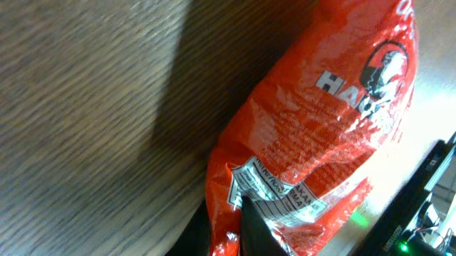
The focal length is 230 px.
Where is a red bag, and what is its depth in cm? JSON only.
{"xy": [318, 116], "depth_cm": 7.3}
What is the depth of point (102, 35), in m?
0.064
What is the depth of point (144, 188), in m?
0.090
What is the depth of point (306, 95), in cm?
7.4
